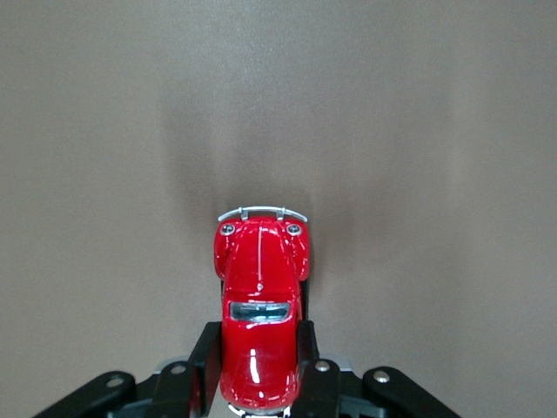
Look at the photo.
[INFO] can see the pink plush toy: nope
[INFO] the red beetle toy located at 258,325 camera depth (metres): 0.138
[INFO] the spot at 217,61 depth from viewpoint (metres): 0.157
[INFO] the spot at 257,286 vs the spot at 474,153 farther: spot at 474,153
